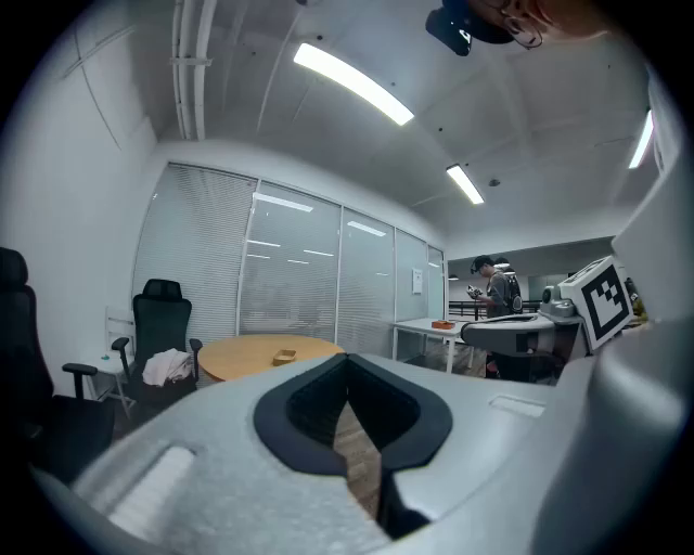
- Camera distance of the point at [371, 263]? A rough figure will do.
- 242 centimetres
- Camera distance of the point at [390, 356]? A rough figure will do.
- 253 centimetres
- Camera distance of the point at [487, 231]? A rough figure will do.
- 347 centimetres
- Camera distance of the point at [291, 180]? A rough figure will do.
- 180 centimetres
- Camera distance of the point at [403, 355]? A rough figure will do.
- 269 centimetres
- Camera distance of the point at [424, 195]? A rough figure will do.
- 358 centimetres
